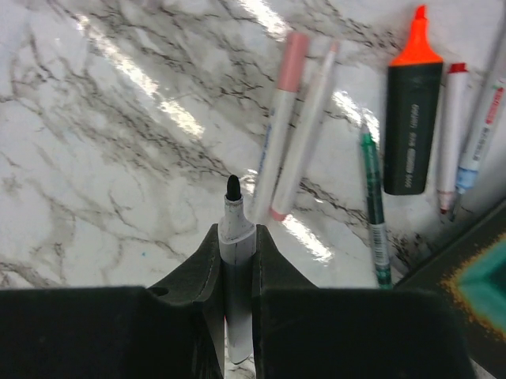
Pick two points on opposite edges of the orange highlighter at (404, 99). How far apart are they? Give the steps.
Physical size ≈ 2.6 cm
Edges: (385, 97), (437, 103)
Size in pixels = √((437 − 385)² + (103 − 97)²) = 52 px
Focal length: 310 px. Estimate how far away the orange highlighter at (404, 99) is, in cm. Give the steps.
Depth = focal length × physical size ÷ size in pixels = 310 × 2.6 ÷ 52 = 15.5 cm
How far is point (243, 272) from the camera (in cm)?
10.6
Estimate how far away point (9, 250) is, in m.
0.26
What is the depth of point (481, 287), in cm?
19.3
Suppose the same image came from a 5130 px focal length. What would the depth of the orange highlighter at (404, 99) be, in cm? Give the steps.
Depth = focal length × physical size ÷ size in pixels = 5130 × 2.6 ÷ 52 = 256.5 cm
